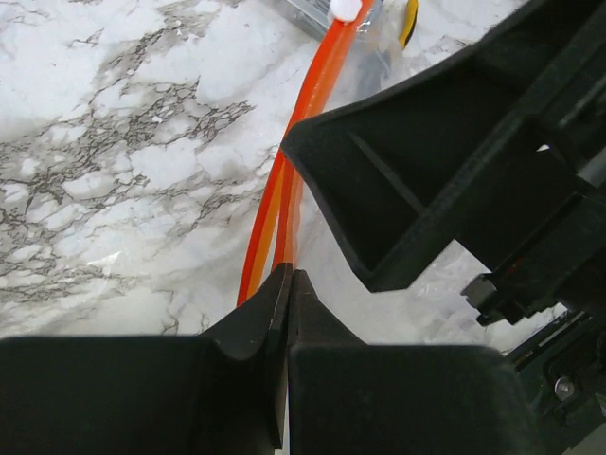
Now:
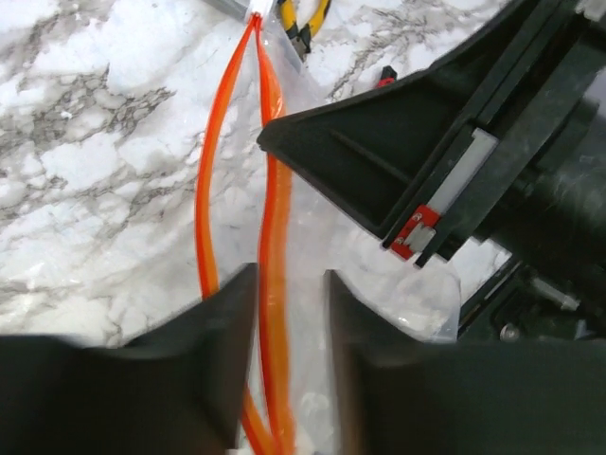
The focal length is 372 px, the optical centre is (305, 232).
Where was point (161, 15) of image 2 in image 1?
[251, 34]
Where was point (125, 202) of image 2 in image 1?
[197, 205]
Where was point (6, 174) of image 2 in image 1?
[99, 168]
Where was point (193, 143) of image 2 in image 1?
[266, 156]
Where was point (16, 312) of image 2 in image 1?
[91, 294]
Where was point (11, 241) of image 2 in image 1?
[95, 228]
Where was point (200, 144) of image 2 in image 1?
[272, 157]
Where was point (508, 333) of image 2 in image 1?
[562, 387]
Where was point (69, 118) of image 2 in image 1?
[159, 122]
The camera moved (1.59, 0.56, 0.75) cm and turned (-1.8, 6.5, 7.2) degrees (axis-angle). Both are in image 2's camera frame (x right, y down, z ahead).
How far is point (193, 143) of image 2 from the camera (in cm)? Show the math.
Match in image 1: (266, 156)
Lens distortion: small
Corrected for the turn = (266, 156) rotated by (1.8, -6.5, -7.2) degrees = (212, 150)
Parallax in x = 212 - 193 = 19 px
Pixels from centre = 212 - 305 = -93 px
Depth = (focal length * move right - pixels from centre * move ahead) / parallax = (372 * 1.59 - (-93) * 0.75) / 19 = (591.48 - (-69.75)) / 19 = 661.23 / 19 = 34.8 cm
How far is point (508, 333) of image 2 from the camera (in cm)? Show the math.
Match in image 1: (562, 387)
Lens distortion: small
Corrected for the turn = (562, 387) rotated by (1.8, -6.5, -7.2) degrees = (517, 335)
Parallax in x = 517 - 508 = 9 px, too small to triangulate
Depth ~ 48.8 cm
